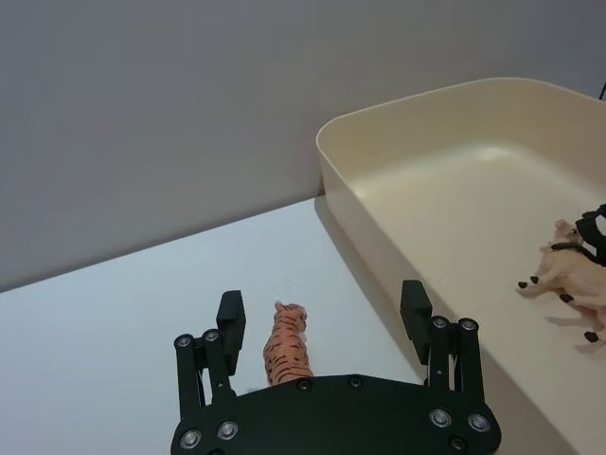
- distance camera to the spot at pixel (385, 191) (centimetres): 38.2
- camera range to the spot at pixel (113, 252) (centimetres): 34.9
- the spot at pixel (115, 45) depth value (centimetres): 25.8
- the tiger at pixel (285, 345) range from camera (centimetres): 20.0
